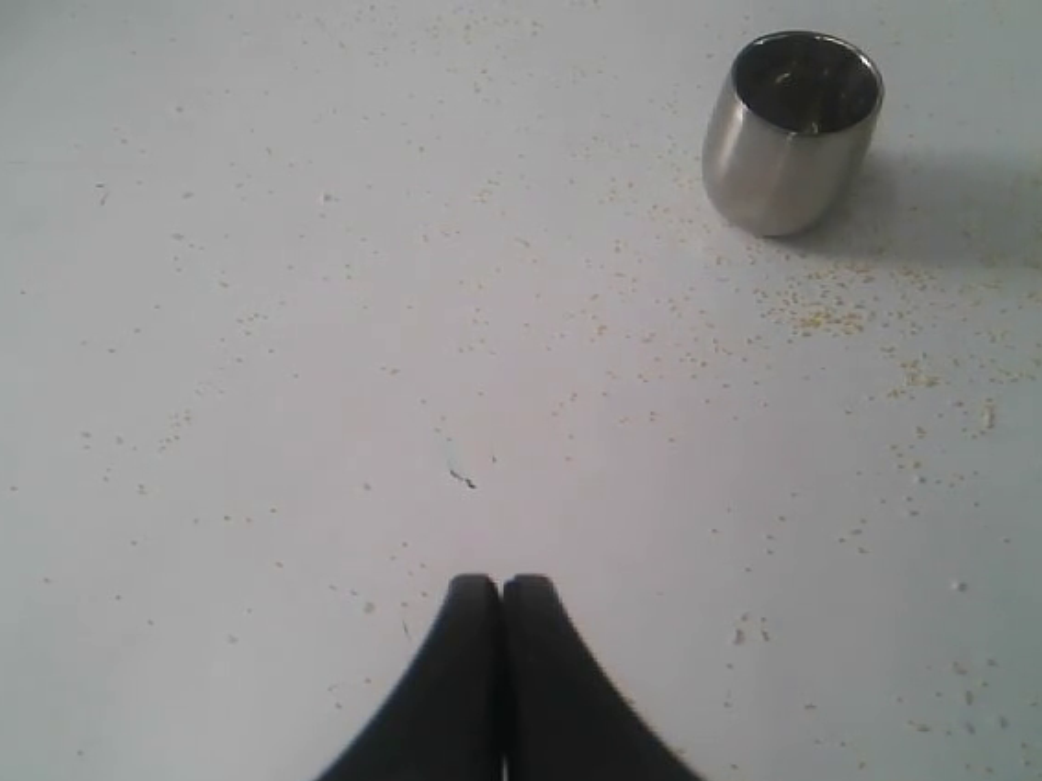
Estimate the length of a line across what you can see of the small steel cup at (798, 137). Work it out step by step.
Physical span ~ 6.9 cm
Edges: (715, 109), (861, 158)
Span in pixels = sqrt((861 - 715)**2 + (158 - 109)**2) = 154 px
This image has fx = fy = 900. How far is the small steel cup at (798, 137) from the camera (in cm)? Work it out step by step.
Distance from the camera = focal length * physical span / span in pixels = 900 * 6.9 / 154 = 40.3 cm
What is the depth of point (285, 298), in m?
0.452
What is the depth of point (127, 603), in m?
0.377
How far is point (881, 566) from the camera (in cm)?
37.4
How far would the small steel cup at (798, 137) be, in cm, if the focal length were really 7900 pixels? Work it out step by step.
Distance from the camera = focal length * physical span / span in pixels = 7900 * 6.9 / 154 = 354.0 cm
